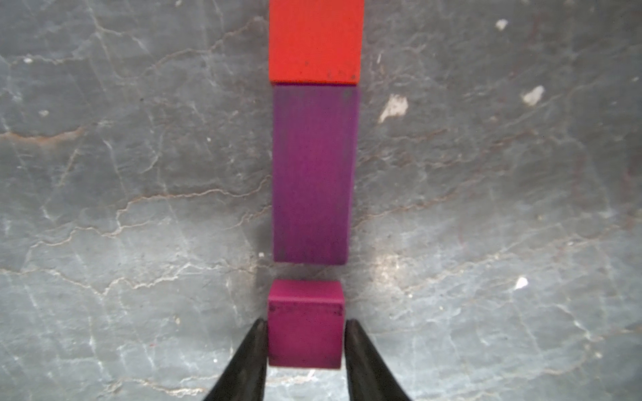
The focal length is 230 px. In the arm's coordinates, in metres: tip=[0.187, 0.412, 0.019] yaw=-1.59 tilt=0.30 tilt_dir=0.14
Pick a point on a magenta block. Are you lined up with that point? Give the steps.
Magenta block: pixel (306, 311)
Where the gripper would land: (312, 329)
Offset right in the image ≈ -0.002 m
Offset up in the image ≈ 0.012 m
Image right, in the arm's axes = (cos(yaw), sin(yaw)) = (cos(-1.59), sin(-1.59)) = (-0.019, -1.000)
Image up, in the arm's axes = (-sin(yaw), cos(yaw)) = (1.000, -0.019)
Move = offset right × image right + offset up × image up = -0.002 × (-0.019, -1.000) + 0.012 × (1.000, -0.019) = (0.012, 0.002) m
New position = tip + move = (0.187, 0.412) + (0.012, 0.002) = (0.199, 0.414) m
Length of the move = √(0.012² + 0.002²) = 0.012 m
Lined up (within 0.02 m)? 0.012 < 0.02, so yes
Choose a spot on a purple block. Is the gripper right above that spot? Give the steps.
Purple block: pixel (315, 112)
Where the gripper would land: (312, 329)
Offset right in the image ≈ 0.000 m
Offset up in the image ≈ 0.081 m
Image right, in the arm's axes = (cos(yaw), sin(yaw)) = (cos(-1.59), sin(-1.59)) = (-0.019, -1.000)
Image up, in the arm's axes = (-sin(yaw), cos(yaw)) = (1.000, -0.019)
Move = offset right × image right + offset up × image up = 0.000 × (-0.019, -1.000) + 0.081 × (1.000, -0.019) = (0.081, -0.002) m
New position = tip + move = (0.187, 0.412) + (0.081, -0.002) = (0.268, 0.410) m
Length of the move = √(0.081² + (-0.002)²) = 0.081 m
Lined up (within 0.02 m)? 0.081 ≥ 0.02, so no
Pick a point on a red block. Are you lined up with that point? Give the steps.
Red block: pixel (315, 28)
Where the gripper would land: (312, 329)
Offset right in the image ≈ 0.001 m
Offset up in the image ≈ 0.103 m
Image right, in the arm's axes = (cos(yaw), sin(yaw)) = (cos(-1.59), sin(-1.59)) = (-0.019, -1.000)
Image up, in the arm's axes = (-sin(yaw), cos(yaw)) = (1.000, -0.019)
Move = offset right × image right + offset up × image up = 0.001 × (-0.019, -1.000) + 0.103 × (1.000, -0.019) = (0.103, -0.003) m
New position = tip + move = (0.187, 0.412) + (0.103, -0.003) = (0.290, 0.409) m
Length of the move = √(0.103² + (-0.003)²) = 0.103 m
Lined up (within 0.02 m)? 0.103 ≥ 0.02, so no
